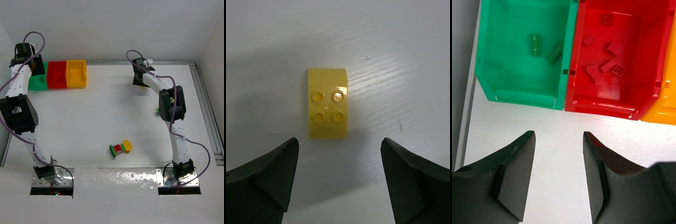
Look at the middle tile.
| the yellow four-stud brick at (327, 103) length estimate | 2.3 inches |
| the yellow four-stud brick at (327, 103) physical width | 1.2 inches |
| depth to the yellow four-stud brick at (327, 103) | 5.8 inches |
